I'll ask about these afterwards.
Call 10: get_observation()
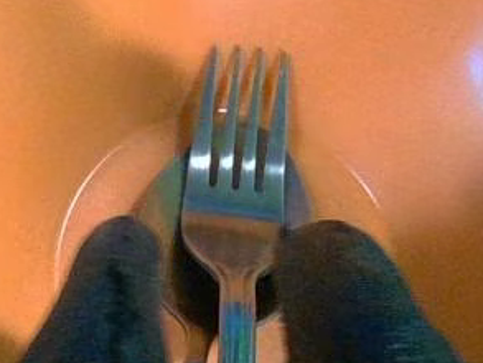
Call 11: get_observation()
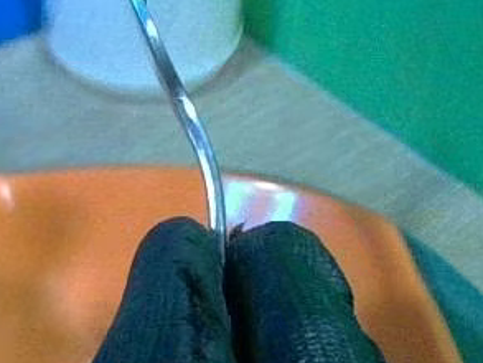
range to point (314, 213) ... 8.4 inches
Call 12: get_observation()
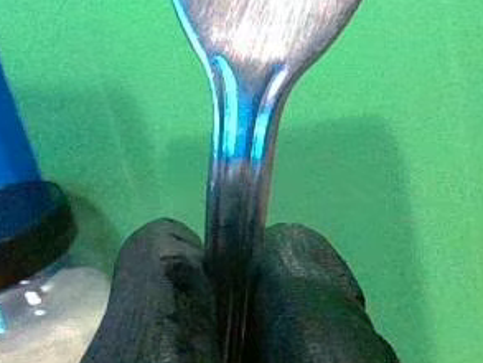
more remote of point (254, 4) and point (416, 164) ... point (416, 164)
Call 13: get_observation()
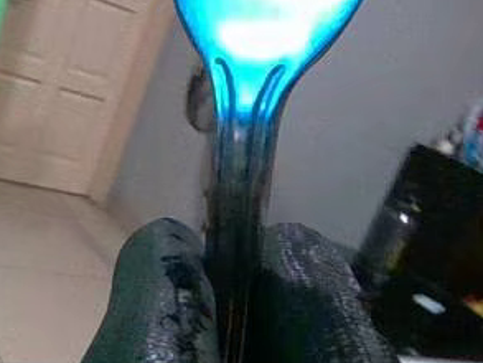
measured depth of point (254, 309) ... 3.1 inches
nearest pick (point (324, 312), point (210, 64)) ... point (324, 312)
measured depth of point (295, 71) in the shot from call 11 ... 14.4 inches
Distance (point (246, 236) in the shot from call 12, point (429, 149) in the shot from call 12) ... 7.3 inches
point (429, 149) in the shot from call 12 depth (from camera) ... 10.2 inches
